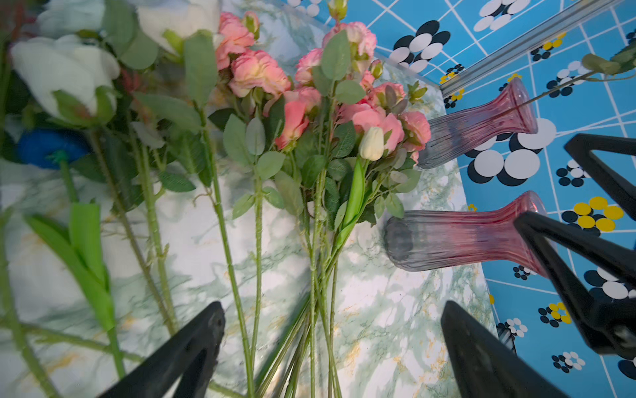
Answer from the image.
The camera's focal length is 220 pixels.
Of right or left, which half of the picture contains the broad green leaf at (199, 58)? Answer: left
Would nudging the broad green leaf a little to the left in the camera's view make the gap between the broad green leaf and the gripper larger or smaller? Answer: larger
